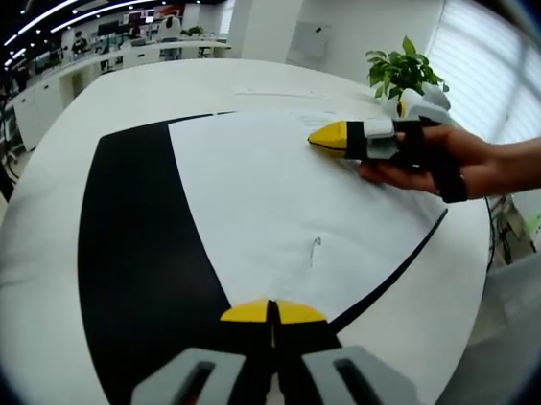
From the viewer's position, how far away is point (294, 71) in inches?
31.55

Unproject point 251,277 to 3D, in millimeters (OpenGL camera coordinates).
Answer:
(-13, -51, -130)

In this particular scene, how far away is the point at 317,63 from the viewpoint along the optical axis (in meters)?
2.63

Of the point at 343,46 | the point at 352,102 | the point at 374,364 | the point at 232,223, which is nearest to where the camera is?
the point at 374,364

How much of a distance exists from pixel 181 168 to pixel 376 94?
1.10 metres

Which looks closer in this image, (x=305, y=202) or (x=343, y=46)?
(x=305, y=202)

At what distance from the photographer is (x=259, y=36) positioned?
2024mm

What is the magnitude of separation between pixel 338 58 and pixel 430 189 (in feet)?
10.27

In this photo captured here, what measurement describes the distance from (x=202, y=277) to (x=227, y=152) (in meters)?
0.14

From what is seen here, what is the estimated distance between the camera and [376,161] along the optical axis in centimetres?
20.2

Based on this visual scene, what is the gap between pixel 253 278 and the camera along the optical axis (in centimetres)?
13.0

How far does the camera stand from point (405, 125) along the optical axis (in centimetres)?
16.8

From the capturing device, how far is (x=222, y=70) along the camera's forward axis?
1.841 ft

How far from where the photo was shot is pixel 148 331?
0.295 feet

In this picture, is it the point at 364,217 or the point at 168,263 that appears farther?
the point at 364,217

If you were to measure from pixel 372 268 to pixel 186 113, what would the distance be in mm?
327

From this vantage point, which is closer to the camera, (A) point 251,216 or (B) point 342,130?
(A) point 251,216

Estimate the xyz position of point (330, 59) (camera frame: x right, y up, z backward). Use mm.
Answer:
(908, 2188, -2425)

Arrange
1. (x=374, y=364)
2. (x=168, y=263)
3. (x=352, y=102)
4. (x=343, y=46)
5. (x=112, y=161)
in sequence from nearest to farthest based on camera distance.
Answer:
1. (x=374, y=364)
2. (x=168, y=263)
3. (x=112, y=161)
4. (x=352, y=102)
5. (x=343, y=46)

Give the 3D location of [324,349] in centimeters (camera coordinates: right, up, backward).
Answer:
(2.1, -5.6, -6.0)

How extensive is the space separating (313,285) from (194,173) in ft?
0.49

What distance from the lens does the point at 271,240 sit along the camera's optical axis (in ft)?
0.50

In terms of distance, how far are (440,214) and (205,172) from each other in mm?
327
